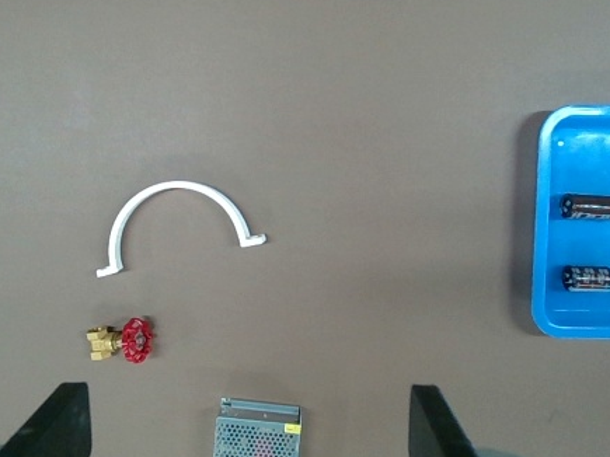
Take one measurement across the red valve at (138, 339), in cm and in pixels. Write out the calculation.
Actual size ≈ 4.9 cm
Endpoints: (138, 318), (138, 362)
Size in pixels = 362 - 318 = 44 px
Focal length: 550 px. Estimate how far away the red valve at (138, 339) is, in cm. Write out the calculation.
Depth = focal length * actual size / size in pixels = 550 * 4.9 / 44 = 61.2 cm
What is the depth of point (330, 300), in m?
0.647
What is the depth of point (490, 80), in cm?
62.5
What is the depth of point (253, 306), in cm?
64.9
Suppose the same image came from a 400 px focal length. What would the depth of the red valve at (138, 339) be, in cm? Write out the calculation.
Depth = focal length * actual size / size in pixels = 400 * 4.9 / 44 = 44.5 cm
